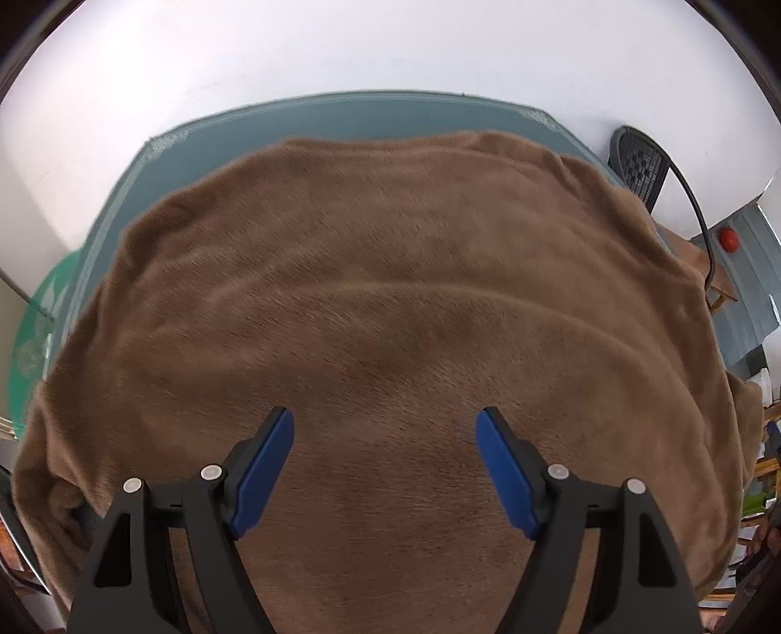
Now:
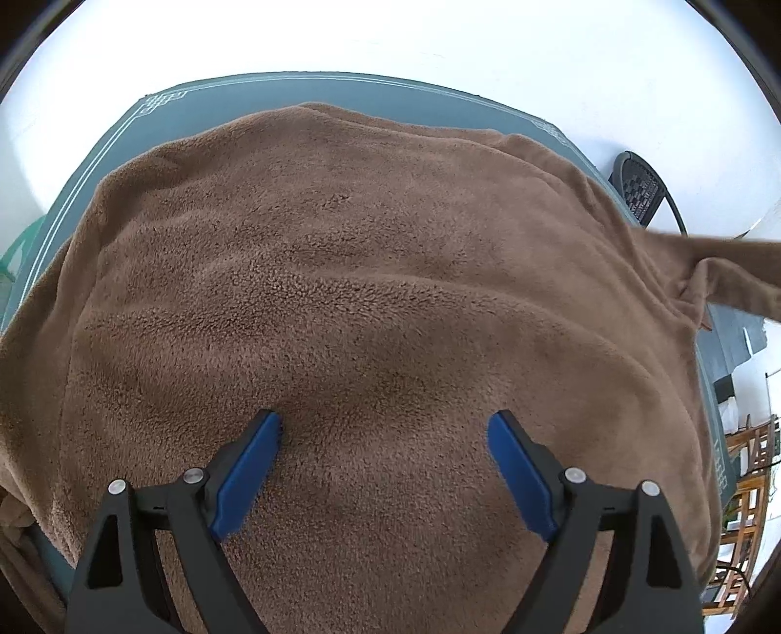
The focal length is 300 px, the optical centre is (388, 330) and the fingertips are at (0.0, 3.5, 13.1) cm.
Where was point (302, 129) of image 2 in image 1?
[284, 165]
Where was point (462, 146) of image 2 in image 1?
[431, 154]
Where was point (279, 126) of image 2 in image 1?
[265, 165]
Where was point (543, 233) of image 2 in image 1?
[512, 224]
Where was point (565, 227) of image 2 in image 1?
[538, 213]
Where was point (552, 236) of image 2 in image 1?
[522, 225]
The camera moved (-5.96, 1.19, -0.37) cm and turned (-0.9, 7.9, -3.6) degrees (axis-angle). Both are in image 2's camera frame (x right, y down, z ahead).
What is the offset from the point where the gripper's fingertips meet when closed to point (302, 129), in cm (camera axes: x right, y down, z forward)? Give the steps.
Same point in image 1: (284, 165)
Lens distortion: too large to triangulate
Depth ≈ 18.3 cm
Right of the camera ≈ -6.5 cm
Down from the camera ≈ -15.3 cm
From the fingertips = (right, down, depth) − fingertips = (-6.5, -15.3, 18.3) − (0.0, 3.5, 13.1) = (-6.5, -18.8, 5.2) cm
Between the fingers? no
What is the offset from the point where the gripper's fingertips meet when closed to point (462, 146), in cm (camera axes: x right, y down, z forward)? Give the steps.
Same point in image 1: (431, 154)
Lens distortion: too large to triangulate
Depth ≈ 22.8 cm
Right of the camera ≈ 6.7 cm
Down from the camera ≈ -16.7 cm
From the fingertips = (right, down, depth) − fingertips = (6.7, -16.7, 22.8) − (0.0, 3.5, 13.1) = (6.7, -20.2, 9.7) cm
Between the fingers? no
